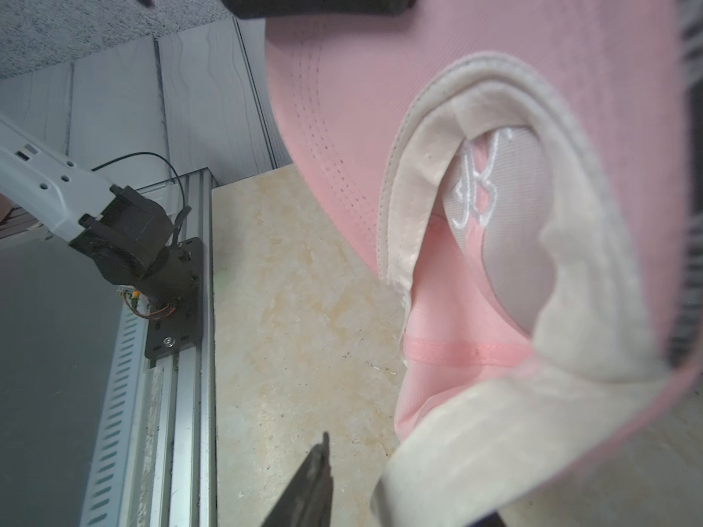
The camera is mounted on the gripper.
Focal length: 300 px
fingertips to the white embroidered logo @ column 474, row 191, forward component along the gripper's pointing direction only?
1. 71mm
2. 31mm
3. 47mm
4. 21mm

3

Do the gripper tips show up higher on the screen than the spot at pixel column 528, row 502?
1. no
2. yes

2

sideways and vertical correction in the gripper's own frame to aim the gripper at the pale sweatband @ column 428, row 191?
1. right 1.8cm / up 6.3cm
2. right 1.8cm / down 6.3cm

1

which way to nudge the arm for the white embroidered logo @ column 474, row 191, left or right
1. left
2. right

2

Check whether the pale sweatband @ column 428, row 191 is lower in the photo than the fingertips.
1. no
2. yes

1

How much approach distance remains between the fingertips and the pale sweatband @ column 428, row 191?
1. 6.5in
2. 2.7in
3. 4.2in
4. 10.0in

2

